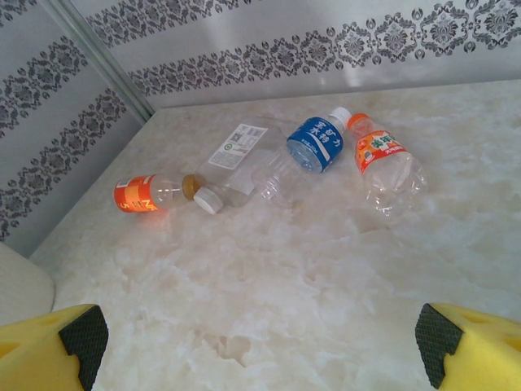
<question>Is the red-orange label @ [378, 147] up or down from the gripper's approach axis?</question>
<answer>In the gripper's frame, pointing straight at the red-orange label @ [378, 147] requires the gripper to move down.</answer>
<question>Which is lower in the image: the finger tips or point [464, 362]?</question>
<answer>Point [464, 362] is lower in the image.</answer>
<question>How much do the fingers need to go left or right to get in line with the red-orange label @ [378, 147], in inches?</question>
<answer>Estimate: 5.0 in right.</answer>
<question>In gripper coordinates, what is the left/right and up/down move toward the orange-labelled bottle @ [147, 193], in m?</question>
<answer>Move the gripper 0.174 m left and 0.135 m down.</answer>
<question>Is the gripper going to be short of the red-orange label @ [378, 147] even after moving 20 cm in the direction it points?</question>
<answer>yes</answer>
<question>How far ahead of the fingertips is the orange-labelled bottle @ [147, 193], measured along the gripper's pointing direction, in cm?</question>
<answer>The orange-labelled bottle @ [147, 193]: 38.1 cm.</answer>
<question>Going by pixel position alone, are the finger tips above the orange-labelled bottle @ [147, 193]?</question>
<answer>No.</answer>
